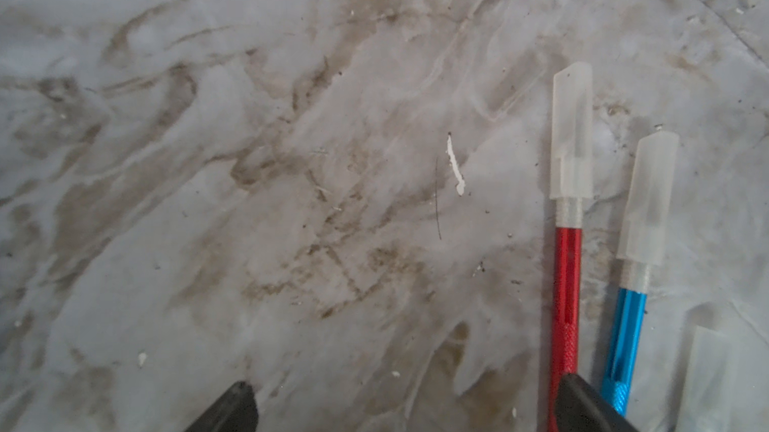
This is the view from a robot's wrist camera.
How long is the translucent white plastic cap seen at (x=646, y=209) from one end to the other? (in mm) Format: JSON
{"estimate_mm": 41}
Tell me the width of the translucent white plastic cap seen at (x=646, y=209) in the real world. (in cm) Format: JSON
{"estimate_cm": 1.4}
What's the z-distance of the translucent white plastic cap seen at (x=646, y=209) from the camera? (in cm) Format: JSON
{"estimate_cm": 11.2}
